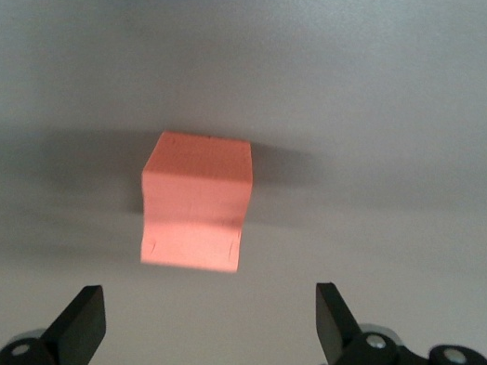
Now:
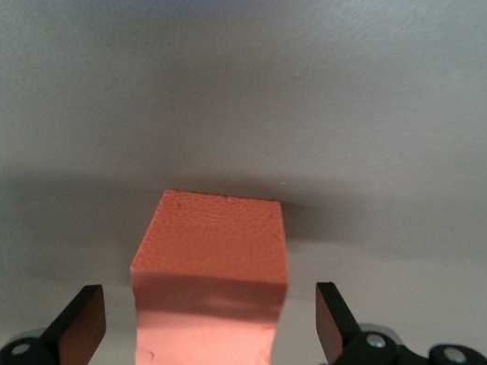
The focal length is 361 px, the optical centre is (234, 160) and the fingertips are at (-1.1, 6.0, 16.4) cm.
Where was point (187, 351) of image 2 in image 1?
[179, 241]
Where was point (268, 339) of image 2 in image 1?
[237, 232]
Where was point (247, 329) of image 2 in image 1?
[223, 224]
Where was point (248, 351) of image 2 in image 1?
[224, 240]
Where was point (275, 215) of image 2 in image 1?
[246, 148]
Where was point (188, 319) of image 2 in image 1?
[180, 215]
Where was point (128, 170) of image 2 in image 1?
[134, 117]
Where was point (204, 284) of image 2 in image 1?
[193, 187]
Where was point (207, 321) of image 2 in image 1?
[194, 218]
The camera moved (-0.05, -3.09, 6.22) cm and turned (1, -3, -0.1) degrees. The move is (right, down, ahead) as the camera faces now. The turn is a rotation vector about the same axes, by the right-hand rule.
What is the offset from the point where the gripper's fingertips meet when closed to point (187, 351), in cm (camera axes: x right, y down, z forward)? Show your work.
In image 1: (179, 241)
Lens distortion: small
Corrected for the turn = (179, 241) rotated by (-1, 3, 0.1) degrees = (198, 247)
Shift in y = 247 − 351 = -104 px
Pixels from centre = 247 − 160 = 87 px
Depth = (focal length × move down − pixels from centre × move ahead) / shift = (361 × (-3.09) − 87 × 6.22) / (-104) = (-1115.49 − 541.14) / (-104) = -1656.63 / (-104) = 15.9 cm
Right of the camera = (x − centre x) × depth / focal length = (187 − 234) × 15.9 / 361 = -2.1 cm
Down from the camera = (y − centre y) × depth / focal length = (351 − 160) × 15.9 / 361 = 8.4 cm
Offset = (right, down, depth) − fingertips = (-2.1, 8.4, 15.9) − (-1.1, 6.0, 16.4) = (-1.0, 2.4, -0.5) cm
Is that point where the fingertips would close? no
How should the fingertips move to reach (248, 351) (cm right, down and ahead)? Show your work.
In image 1: (224, 240)
Lens distortion: small
Corrected for the turn = (224, 240) rotated by (-1, 3, 0.1) degrees = (243, 247)
Shift in y = 247 − 351 = -104 px
Pixels from centre = 247 − 160 = 87 px
Depth = (focal length × move down − pixels from centre × move ahead) / shift = (361 × (-3.09) − 87 × 6.22) / (-104) = (-1115.49 − 541.14) / (-104) = -1656.63 / (-104) = 15.9 cm
Right of the camera = (x − centre x) × depth / focal length = (248 − 234) × 15.9 / 361 = 0.6 cm
Down from the camera = (y − centre y) × depth / focal length = (351 − 160) × 15.9 / 361 = 8.4 cm
Offset = (right, down, depth) − fingertips = (0.6, 8.4, 15.9) − (-1.1, 6.0, 16.4) = (1.7, 2.4, -0.5) cm
Is that point where the fingertips would close? no
